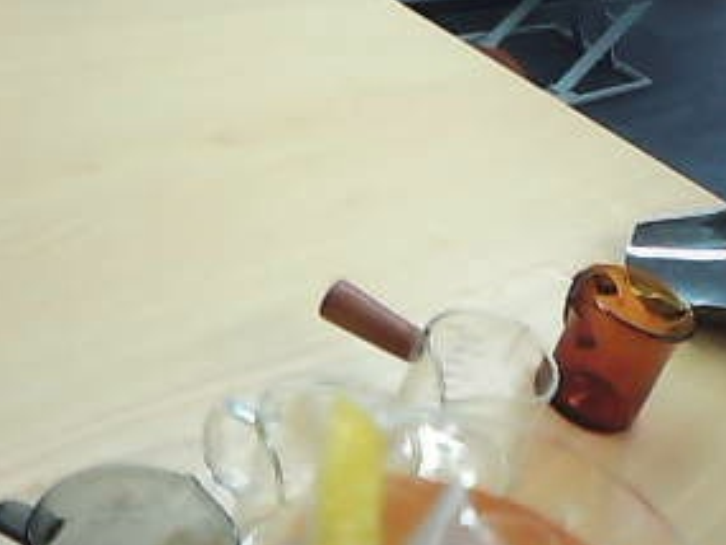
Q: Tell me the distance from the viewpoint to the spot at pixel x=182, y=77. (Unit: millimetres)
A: In this image, the depth of the spot at pixel x=182, y=77 is roughly 730 millimetres.
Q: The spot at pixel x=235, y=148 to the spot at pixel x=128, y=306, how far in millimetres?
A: distance from the spot at pixel x=235, y=148 to the spot at pixel x=128, y=306 is roughly 175 millimetres
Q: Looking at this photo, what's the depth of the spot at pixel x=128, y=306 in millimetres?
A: Relative to the camera, the spot at pixel x=128, y=306 sits at a depth of 523 millimetres.
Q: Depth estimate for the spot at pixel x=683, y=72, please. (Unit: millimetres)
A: The depth of the spot at pixel x=683, y=72 is 3539 millimetres.
